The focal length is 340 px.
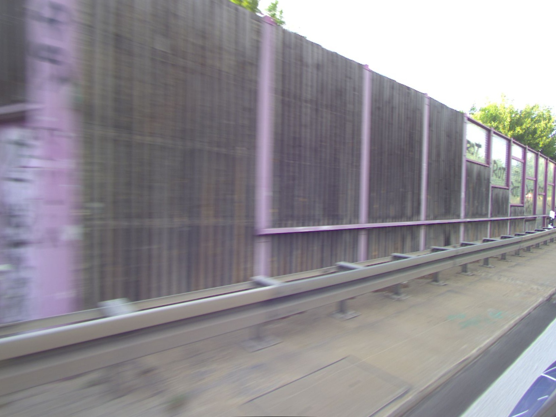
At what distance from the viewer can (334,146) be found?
4.75 m

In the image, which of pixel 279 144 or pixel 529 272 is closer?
pixel 279 144

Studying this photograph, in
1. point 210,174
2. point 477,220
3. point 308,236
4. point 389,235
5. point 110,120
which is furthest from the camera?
point 477,220

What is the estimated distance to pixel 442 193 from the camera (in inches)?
281

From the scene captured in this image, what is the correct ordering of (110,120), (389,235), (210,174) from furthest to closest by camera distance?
(389,235), (210,174), (110,120)

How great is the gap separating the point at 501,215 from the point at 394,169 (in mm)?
6044

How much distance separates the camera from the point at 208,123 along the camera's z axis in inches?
136

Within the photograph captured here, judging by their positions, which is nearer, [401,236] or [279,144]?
[279,144]

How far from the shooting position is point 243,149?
3747 mm

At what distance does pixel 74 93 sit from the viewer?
263 centimetres

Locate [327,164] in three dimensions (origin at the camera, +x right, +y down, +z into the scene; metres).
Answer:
(0.68, -0.58, 4.71)

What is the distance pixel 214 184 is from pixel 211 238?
54cm

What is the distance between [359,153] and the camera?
5165mm

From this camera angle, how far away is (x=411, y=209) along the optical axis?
6.33 metres

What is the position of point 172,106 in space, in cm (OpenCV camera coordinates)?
(-98, -92, 319)

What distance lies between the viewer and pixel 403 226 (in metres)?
6.10

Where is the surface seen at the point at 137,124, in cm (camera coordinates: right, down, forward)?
(-120, -69, 292)

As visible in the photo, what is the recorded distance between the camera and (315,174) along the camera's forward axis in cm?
452

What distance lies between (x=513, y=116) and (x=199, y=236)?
2631cm

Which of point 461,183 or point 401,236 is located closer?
point 401,236

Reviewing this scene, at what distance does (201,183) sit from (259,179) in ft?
2.47

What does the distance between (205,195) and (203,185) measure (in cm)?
10

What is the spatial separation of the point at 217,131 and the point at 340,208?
2225 mm
